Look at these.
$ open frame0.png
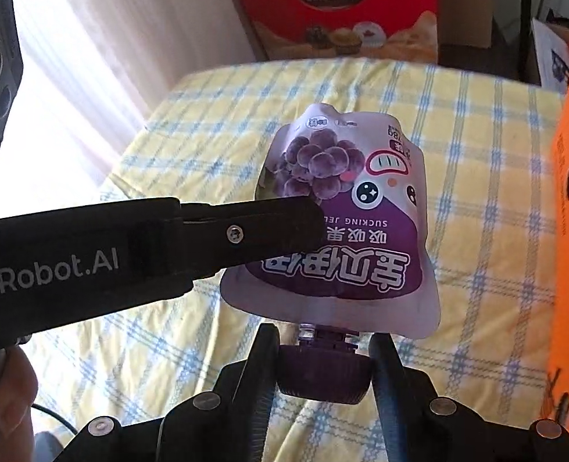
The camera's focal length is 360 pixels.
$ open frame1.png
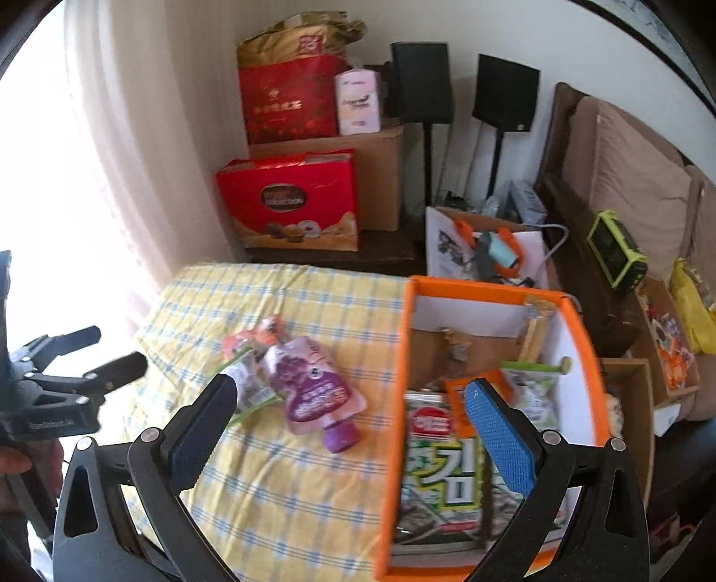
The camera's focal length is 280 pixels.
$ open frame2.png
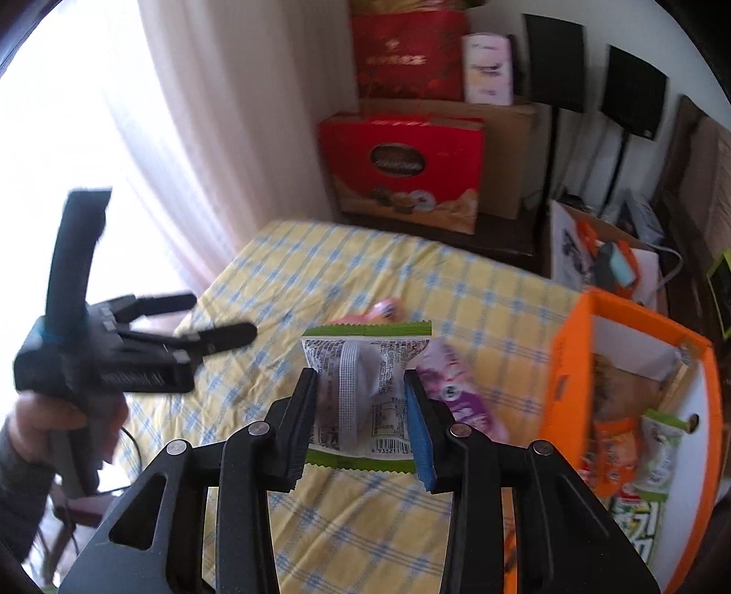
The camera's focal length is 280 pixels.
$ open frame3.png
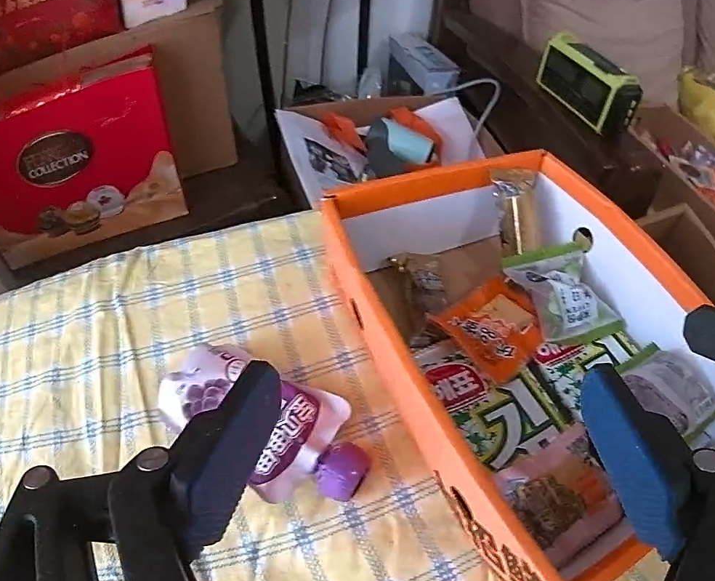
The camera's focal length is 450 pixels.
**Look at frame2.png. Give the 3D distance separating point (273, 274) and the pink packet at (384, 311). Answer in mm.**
146 millimeters

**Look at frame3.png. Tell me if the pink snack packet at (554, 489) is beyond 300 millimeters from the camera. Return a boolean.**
False

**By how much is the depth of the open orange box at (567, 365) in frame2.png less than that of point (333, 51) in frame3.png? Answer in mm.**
771 millimeters

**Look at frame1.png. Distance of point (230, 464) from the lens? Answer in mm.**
208 millimeters

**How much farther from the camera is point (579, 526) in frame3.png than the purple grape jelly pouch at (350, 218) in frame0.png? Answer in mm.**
55 millimeters

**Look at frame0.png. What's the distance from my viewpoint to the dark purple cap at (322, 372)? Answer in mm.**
102 millimeters

